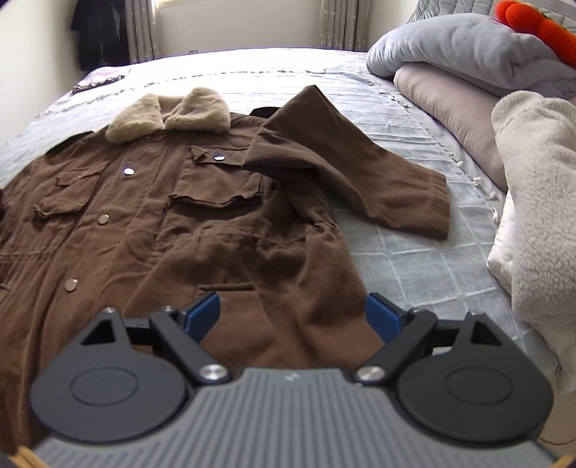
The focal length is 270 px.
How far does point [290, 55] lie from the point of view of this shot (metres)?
Close to 1.225 m.
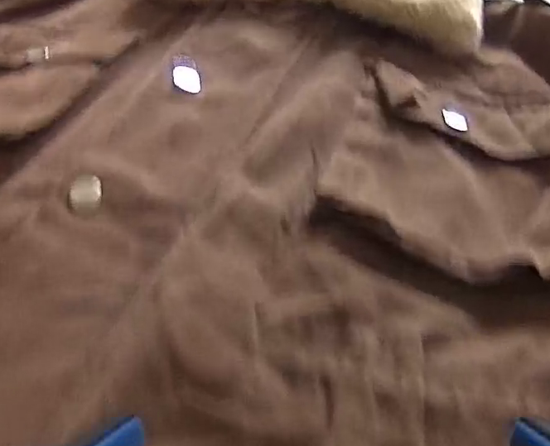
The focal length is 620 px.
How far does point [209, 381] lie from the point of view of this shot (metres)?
Close to 0.203 m.
